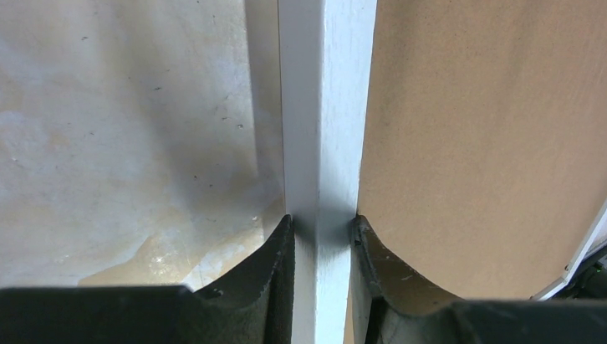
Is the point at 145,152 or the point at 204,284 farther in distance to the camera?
the point at 204,284

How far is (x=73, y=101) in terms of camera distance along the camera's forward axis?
3.76 inches

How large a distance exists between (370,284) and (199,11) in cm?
8.3

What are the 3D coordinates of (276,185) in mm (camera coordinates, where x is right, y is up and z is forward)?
(-10, -5, 142)

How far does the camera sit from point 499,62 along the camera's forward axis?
5.81 inches

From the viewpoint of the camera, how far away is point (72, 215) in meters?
0.109

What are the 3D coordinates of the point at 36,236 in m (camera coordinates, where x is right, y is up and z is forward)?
(-0.077, -0.019, 0.107)

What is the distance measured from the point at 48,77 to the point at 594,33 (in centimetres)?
22.9

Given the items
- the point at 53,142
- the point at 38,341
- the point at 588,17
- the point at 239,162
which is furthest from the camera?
the point at 588,17

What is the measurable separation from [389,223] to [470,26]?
86 millimetres

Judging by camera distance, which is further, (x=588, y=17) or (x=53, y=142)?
(x=588, y=17)

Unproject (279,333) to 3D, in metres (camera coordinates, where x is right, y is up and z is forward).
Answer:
(-0.005, -0.037, 0.082)

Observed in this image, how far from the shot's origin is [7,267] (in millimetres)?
108

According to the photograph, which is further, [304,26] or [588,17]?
[588,17]

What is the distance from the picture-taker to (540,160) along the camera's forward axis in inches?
8.25

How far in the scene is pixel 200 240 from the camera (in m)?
0.137

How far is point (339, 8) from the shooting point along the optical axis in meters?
0.094

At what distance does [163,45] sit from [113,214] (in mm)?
54

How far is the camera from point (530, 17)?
14.3 centimetres

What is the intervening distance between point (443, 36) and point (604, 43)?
0.412 ft

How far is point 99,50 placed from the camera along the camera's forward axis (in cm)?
9.3

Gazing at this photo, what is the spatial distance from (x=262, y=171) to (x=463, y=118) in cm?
8.8

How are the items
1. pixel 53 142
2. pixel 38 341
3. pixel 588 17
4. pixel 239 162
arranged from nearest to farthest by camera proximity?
pixel 38 341, pixel 53 142, pixel 239 162, pixel 588 17
